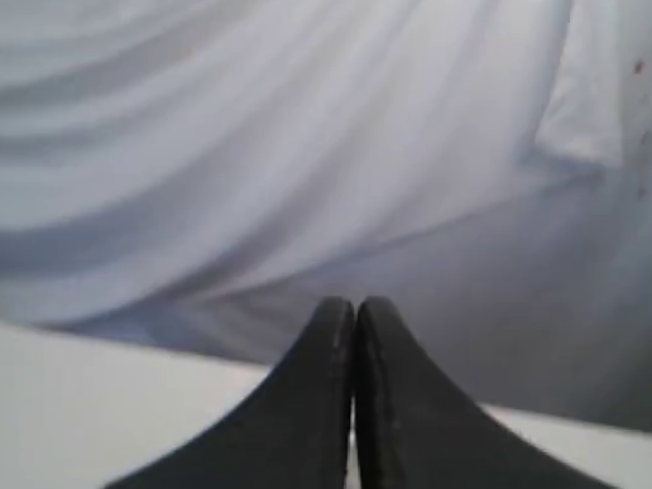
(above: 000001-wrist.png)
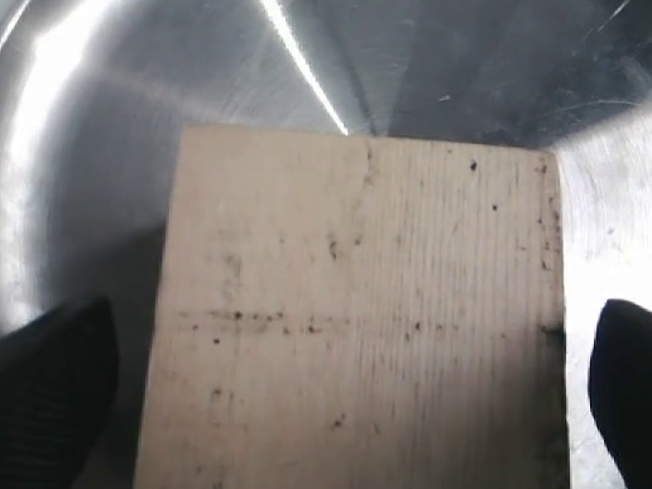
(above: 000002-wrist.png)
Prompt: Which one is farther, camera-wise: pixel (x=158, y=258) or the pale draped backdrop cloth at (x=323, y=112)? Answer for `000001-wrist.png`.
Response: Of pixel (x=158, y=258) and the pale draped backdrop cloth at (x=323, y=112), the more remote from the camera is pixel (x=158, y=258).

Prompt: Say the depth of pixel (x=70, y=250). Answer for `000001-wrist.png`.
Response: The distance from the camera to pixel (x=70, y=250) is 1.52 meters.

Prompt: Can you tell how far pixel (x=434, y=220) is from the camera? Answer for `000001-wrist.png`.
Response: The distance between the lens and pixel (x=434, y=220) is 1.29 meters.

